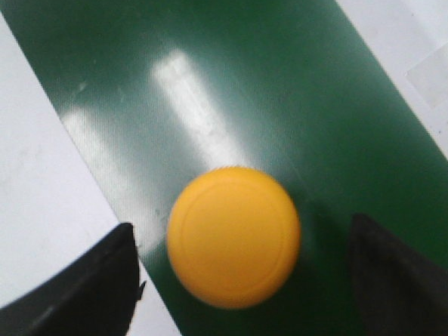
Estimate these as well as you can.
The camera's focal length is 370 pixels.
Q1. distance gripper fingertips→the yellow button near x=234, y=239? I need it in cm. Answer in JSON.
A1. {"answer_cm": 2.7}

